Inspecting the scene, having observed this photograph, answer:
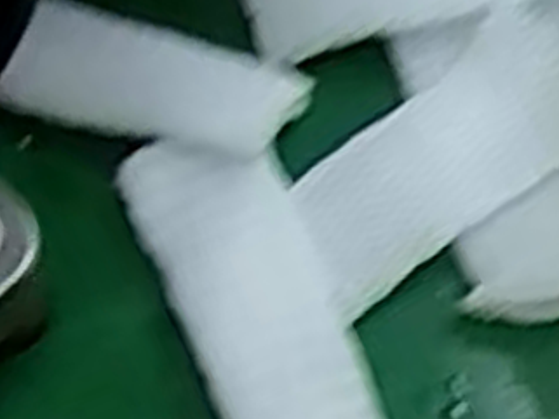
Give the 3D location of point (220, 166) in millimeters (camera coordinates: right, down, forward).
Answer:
(-28, -20, 656)

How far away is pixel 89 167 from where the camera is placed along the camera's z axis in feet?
2.23

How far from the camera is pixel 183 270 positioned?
2.055 feet

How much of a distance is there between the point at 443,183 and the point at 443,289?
2.09 inches

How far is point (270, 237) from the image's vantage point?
0.64 metres

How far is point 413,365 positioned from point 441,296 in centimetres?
3.5

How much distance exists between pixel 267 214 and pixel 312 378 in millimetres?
85

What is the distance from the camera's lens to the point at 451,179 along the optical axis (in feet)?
2.17

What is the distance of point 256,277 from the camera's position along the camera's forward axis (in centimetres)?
63.0

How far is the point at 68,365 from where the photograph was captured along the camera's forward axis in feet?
2.07

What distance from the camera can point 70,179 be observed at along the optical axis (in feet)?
2.20

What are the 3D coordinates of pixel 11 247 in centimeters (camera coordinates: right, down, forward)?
(-10.5, 1.5, 54.3)

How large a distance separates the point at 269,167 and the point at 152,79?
0.259ft

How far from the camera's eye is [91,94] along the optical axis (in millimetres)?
680

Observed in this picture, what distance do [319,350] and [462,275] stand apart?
77mm

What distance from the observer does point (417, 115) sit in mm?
682

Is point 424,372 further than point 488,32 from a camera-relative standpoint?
No

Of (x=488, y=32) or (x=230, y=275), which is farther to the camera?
(x=488, y=32)

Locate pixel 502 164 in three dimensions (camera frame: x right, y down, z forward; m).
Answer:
(0.104, -0.021, 0.661)
